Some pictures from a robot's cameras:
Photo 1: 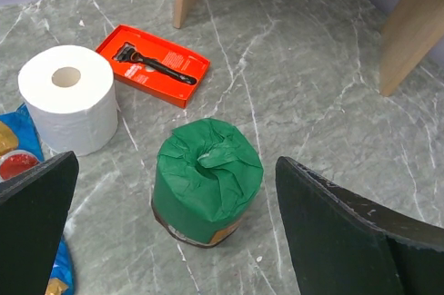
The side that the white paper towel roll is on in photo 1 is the left.
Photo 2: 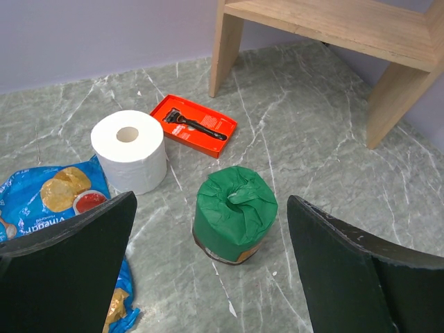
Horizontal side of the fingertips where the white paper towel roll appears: left
